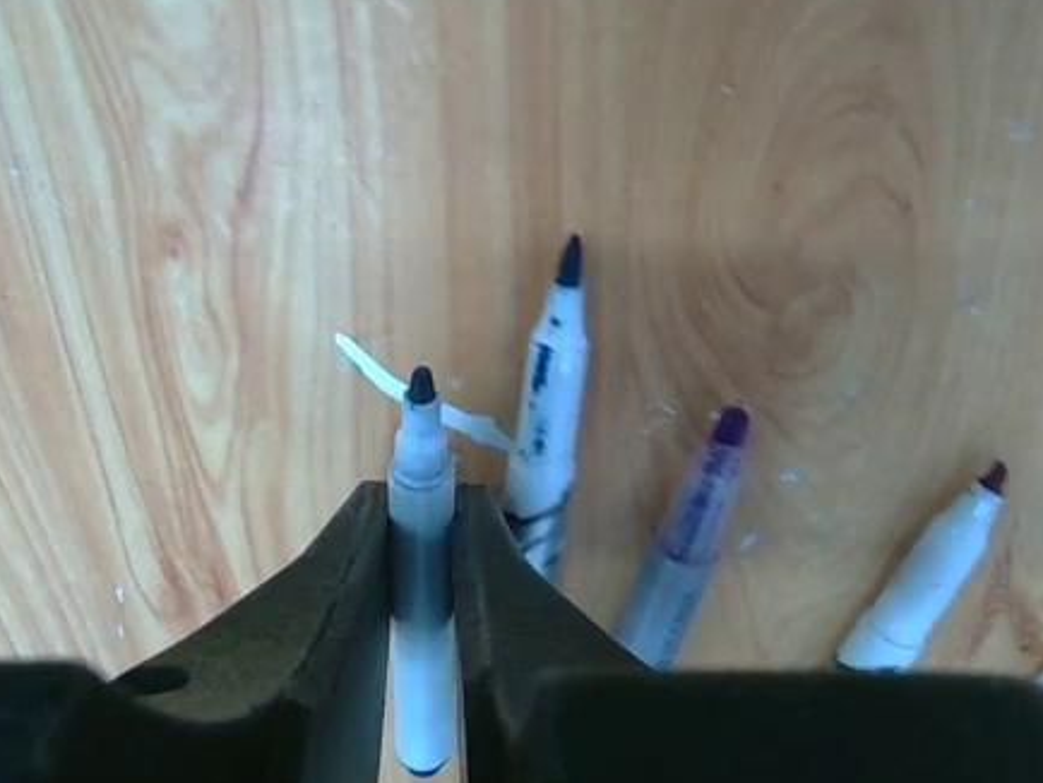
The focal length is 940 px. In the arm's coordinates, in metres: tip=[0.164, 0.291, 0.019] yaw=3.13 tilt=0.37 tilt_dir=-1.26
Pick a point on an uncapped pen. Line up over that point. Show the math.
Uncapped pen: pixel (419, 443)
Spot straight below the gripper: (423, 508)
Offset right in the picture ≈ 0.002 m
Offset up in the picture ≈ 0.021 m
Picture right, in the arm's axes = (cos(yaw), sin(yaw)) = (cos(3.13), sin(3.13)) = (-1.000, 0.012)
Picture up, in the arm's axes = (-sin(yaw), cos(yaw)) = (-0.012, -1.000)
Move = offset right × picture right + offset up × picture up = 0.002 × (-1.000, 0.012) + 0.021 × (-0.012, -1.000) = (-0.002, -0.021) m
Goal = tip + move = (0.164, 0.291) + (-0.002, -0.021) = (0.162, 0.270) m
Length of the move = √((-0.002)² + (-0.021)²) = 0.021 m
Lined up to begin with (within 0.02 m)? 0.021 ≥ 0.02, so no
